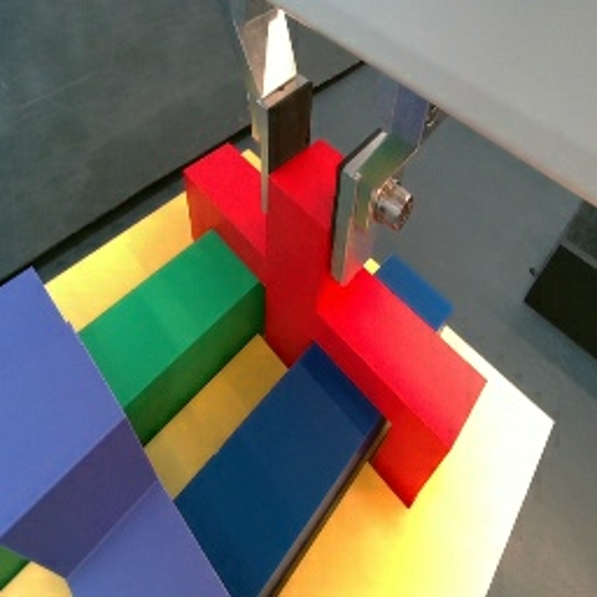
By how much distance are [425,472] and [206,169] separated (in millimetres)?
149

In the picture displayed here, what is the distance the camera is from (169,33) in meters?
0.324

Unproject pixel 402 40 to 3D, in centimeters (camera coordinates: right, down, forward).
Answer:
(2.1, -3.7, 6.9)

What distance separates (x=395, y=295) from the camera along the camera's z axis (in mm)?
176

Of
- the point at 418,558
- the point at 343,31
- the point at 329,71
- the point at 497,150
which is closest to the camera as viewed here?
the point at 343,31

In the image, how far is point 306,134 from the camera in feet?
0.472

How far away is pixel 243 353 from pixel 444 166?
0.290m

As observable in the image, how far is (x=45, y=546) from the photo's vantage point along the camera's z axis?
8.9cm

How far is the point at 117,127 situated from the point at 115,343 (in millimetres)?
204

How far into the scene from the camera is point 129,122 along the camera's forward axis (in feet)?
1.005

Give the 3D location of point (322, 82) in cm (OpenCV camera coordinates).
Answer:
(3.8, -19.9, 44.3)

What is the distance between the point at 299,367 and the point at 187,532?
64 millimetres

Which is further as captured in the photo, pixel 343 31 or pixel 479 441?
pixel 479 441

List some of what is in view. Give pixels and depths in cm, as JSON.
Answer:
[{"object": "blue block", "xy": [281, 469], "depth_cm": 13.4}, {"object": "green block", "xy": [166, 339], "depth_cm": 15.6}]

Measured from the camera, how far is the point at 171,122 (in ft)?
1.073

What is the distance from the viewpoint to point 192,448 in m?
0.161

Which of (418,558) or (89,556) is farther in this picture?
(418,558)

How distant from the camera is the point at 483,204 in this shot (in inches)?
13.74
